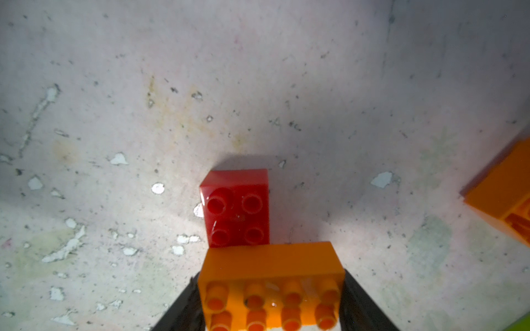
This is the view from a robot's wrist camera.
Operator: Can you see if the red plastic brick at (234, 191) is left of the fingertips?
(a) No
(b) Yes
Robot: b
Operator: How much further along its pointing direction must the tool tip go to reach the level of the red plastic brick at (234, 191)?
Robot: 0.8 cm
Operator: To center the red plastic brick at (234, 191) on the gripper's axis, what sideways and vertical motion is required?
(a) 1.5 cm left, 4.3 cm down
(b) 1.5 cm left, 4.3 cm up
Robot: b
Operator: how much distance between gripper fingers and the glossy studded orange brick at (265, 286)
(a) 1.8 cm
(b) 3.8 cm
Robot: a
